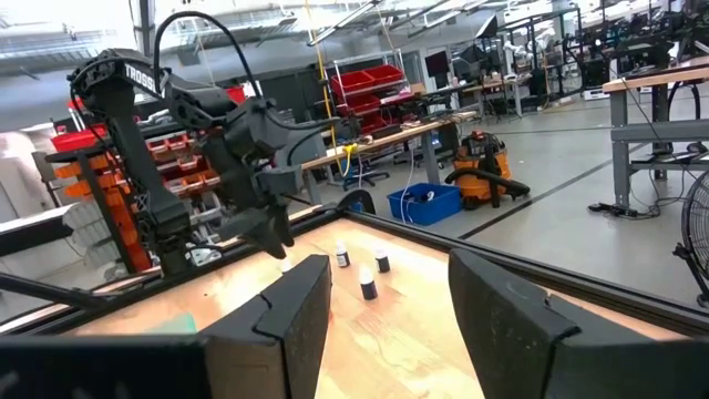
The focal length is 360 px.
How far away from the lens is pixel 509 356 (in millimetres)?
72

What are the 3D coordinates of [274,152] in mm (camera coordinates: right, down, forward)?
(-113, -67, 491)

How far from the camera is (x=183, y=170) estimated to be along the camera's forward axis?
231.6cm

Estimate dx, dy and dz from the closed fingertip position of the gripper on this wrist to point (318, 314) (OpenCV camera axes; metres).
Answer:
(-0.019, 0.008, -0.027)

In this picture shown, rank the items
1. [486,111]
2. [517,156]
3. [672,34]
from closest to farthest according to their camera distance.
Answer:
[672,34]
[517,156]
[486,111]

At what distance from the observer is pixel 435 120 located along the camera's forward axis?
3.187 meters

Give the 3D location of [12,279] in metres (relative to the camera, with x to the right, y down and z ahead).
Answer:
(-0.545, 0.124, 0.561)

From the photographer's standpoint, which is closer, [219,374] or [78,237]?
[219,374]

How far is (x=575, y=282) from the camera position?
372 mm

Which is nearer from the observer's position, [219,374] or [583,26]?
[219,374]

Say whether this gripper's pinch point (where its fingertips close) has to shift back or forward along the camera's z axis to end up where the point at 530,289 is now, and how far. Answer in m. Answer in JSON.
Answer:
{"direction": "back", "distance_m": 0.033}

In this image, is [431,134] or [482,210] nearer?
[482,210]

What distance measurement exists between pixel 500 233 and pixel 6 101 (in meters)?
5.660

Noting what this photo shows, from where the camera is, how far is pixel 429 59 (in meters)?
4.797

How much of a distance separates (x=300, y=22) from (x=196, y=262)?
195.40 inches

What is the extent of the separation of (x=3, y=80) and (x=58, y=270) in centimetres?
252.2

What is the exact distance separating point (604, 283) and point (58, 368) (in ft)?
1.430

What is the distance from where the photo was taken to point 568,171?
325.8 centimetres

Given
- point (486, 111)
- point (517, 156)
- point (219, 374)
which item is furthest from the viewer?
point (486, 111)

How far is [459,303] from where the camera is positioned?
3.79 inches

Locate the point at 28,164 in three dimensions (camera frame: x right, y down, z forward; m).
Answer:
(-4.024, -0.453, 4.330)

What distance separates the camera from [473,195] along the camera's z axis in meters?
2.955

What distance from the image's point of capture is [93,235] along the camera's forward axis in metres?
2.689

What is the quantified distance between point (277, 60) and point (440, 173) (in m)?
2.866

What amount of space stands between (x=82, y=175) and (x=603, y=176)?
4.045 meters

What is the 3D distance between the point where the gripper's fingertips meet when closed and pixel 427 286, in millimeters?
383

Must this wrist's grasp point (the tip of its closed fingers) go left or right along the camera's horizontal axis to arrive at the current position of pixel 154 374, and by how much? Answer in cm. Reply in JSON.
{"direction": "left", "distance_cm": 3.0}
